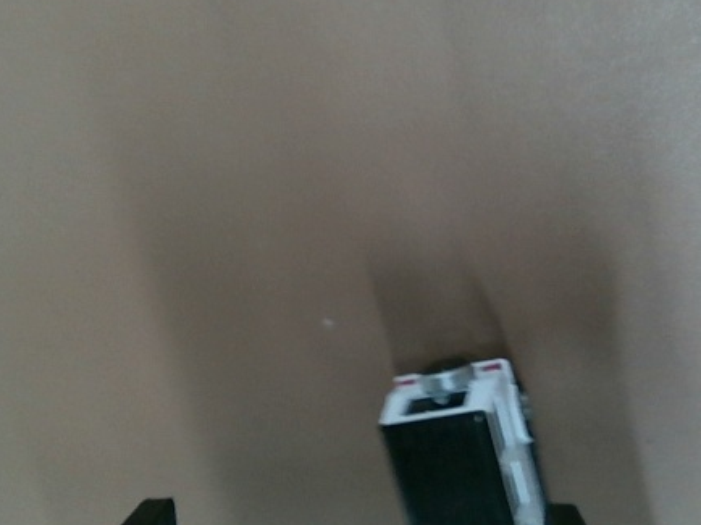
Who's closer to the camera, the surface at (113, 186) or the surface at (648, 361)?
That would be the surface at (648, 361).

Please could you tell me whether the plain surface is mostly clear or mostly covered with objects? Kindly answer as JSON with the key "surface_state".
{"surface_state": "mostly clear"}

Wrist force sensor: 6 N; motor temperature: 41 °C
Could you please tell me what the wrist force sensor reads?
The wrist force sensor reads 6 N.

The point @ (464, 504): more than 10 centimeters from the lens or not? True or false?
true

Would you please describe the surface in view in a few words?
A plain, smooth beige-brown surface

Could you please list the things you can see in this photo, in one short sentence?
There is a black and white boxy object with small red marks, and dark tips at the bottom edge that are probably the gripper's.

